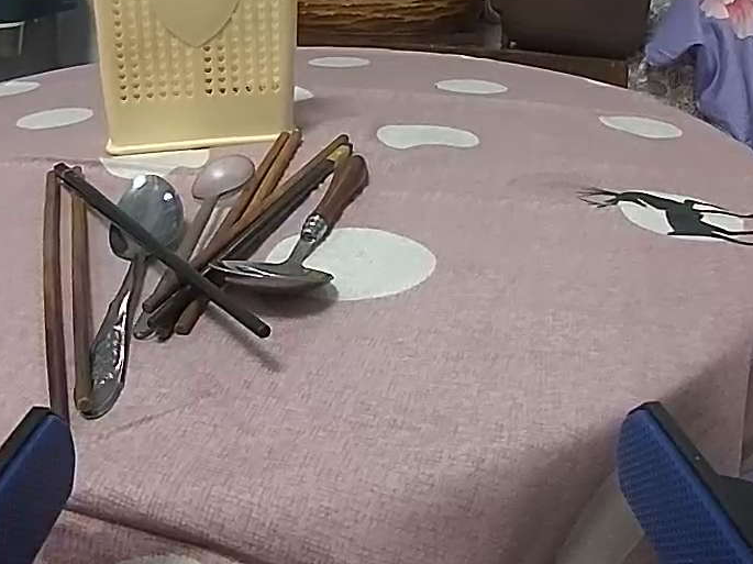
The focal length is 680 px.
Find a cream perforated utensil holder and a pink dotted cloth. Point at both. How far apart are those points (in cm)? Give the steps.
Cream perforated utensil holder: pixel (195, 32), depth ≈ 41.7 cm
Pink dotted cloth: pixel (451, 345), depth ≈ 22.5 cm
Offset across the image ≈ 20.9 cm
Depth offset = 41.7 − 22.5 = 19.2 cm
Total distance = √(offset across the image² + depth offset²) = √(20.9² + 19.2²) = 28.4 cm
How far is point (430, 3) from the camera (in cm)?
96.2
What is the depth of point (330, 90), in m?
0.608
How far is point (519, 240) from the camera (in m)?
0.306
